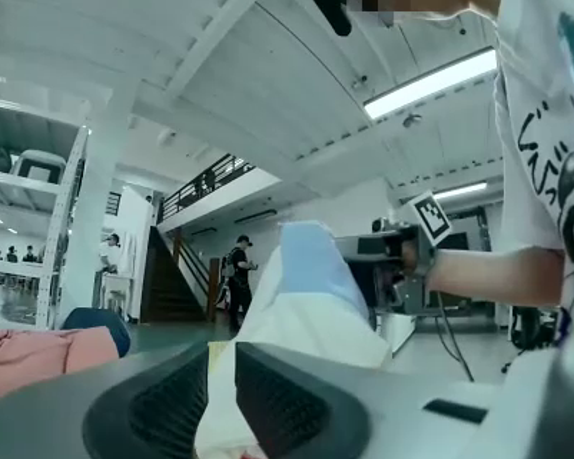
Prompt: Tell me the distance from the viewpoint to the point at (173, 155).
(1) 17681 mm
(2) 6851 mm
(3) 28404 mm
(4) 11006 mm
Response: 2

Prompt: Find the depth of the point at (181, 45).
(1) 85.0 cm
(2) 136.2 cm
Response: 2

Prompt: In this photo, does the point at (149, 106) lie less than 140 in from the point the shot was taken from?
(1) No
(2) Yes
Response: 2

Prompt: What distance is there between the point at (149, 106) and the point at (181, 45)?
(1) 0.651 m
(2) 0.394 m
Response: 1

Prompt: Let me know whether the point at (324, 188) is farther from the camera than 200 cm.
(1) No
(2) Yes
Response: 2

